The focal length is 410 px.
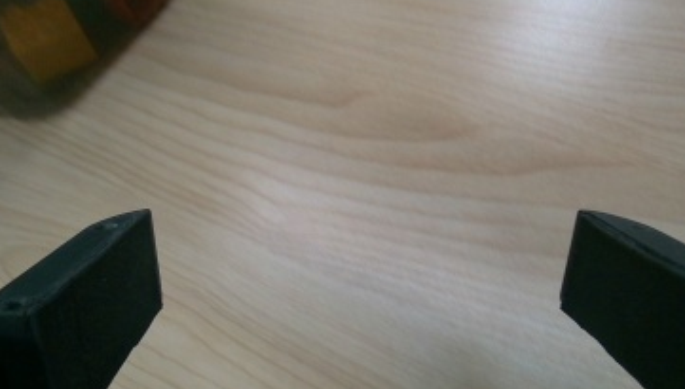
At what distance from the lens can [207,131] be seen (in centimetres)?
18.5

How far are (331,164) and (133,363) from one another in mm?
103

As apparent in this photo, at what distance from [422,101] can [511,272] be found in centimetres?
8.2

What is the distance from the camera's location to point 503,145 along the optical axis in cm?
17.0

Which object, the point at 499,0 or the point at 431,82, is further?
the point at 499,0

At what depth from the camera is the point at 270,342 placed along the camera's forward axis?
139 millimetres

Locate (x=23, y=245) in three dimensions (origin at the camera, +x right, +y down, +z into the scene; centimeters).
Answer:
(-13.1, 2.1, 16.3)

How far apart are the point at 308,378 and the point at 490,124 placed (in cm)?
12.3

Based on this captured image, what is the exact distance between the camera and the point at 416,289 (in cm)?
14.5

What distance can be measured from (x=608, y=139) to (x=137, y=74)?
217 millimetres

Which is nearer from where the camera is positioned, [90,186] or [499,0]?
[90,186]

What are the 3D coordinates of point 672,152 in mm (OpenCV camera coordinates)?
(127, -16, 163)

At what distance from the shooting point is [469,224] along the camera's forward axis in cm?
15.5

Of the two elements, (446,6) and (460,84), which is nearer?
(460,84)

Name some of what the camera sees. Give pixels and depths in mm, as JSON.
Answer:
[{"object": "box", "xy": [38, 35], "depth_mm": 179}]

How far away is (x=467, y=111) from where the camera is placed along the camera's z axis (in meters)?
0.18

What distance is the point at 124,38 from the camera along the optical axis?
0.704 ft

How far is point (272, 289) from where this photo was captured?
0.15m
